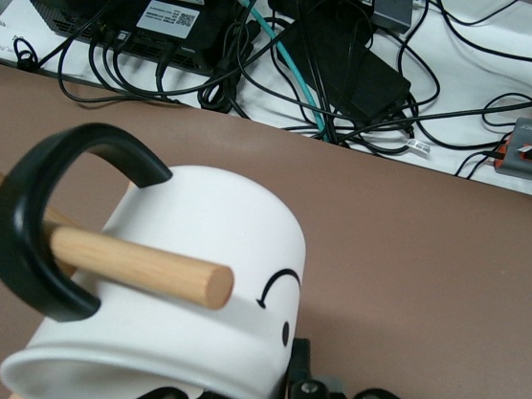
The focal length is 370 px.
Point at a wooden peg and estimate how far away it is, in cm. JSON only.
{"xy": [139, 269], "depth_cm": 9.7}
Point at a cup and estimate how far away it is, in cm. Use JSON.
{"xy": [206, 249], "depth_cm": 12.6}
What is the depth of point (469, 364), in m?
0.393
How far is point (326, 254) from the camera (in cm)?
43.0
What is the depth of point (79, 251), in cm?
10.0
